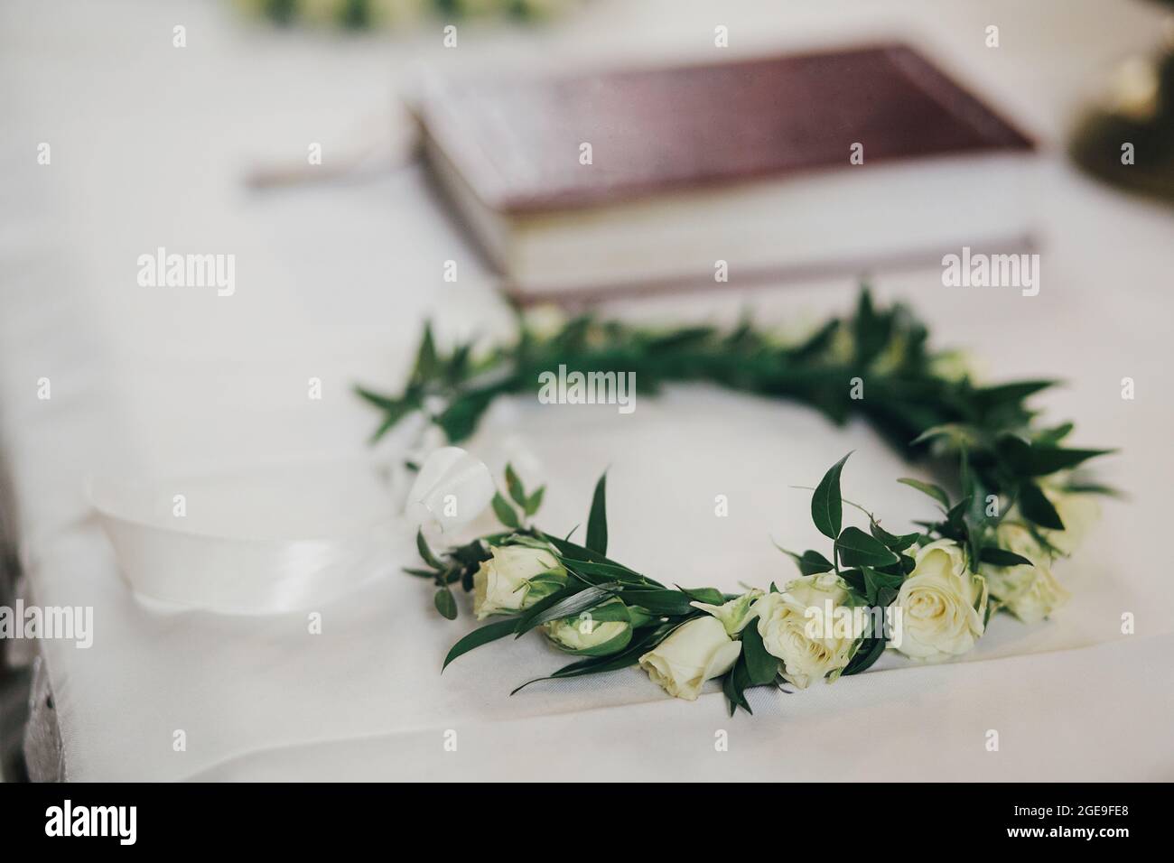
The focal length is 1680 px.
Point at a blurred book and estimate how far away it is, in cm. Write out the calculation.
Position in the image: (722, 171)
Edges: (435, 176), (1028, 162)
Size in the image = √((1028 − 435)² + (176 − 162)²) = 593 px
Real size ≈ 24.1 cm
Depth = focal length × real size ÷ size in the image = 1680 × 24.1 ÷ 593 = 68.3 cm
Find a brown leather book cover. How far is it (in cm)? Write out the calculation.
Position in the image: (703, 125)
Edges: (439, 143), (1017, 129)
Size in the image = √((1017 − 439)² + (143 − 129)²) = 578 px
Real size ≈ 24.2 cm
Depth = focal length × real size ÷ size in the image = 1680 × 24.2 ÷ 578 = 70.3 cm
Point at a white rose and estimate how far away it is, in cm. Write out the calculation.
Position in the image: (940, 604)
Edges: (934, 661), (949, 540)
Size in the image = √((949 − 934)² + (661 − 540)²) = 122 px
Real size ≈ 3.3 cm
Depth = focal length × real size ÷ size in the image = 1680 × 3.3 ÷ 122 = 45.4 cm
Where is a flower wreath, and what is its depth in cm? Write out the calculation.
Position in the image: (833, 587)
Edges: (417, 534), (1098, 511)
Size in the image = √((1098 − 417)² + (534 − 511)²) = 681 px
Real size ≈ 19.1 cm
Depth = focal length × real size ÷ size in the image = 1680 × 19.1 ÷ 681 = 47.1 cm
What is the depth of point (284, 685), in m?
0.460
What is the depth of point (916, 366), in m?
0.583
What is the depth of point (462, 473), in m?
0.475
